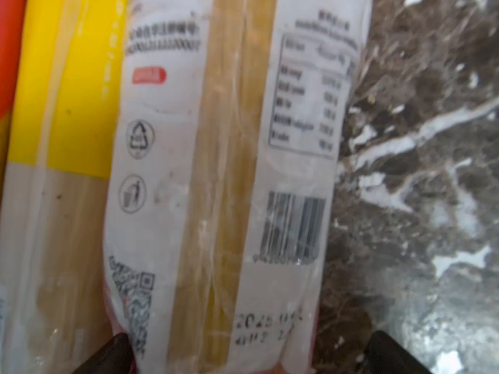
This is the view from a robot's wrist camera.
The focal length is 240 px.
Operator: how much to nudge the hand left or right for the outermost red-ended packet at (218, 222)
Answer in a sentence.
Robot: The horizontal offset in the image from the tool tip to the outermost red-ended packet at (218, 222) is 0.008 m to the left.
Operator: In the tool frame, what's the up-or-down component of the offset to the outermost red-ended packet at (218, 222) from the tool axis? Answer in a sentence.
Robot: The vertical component of the outermost red-ended packet at (218, 222)'s offset from the gripper axis, in the wrist image, is 0.054 m up.
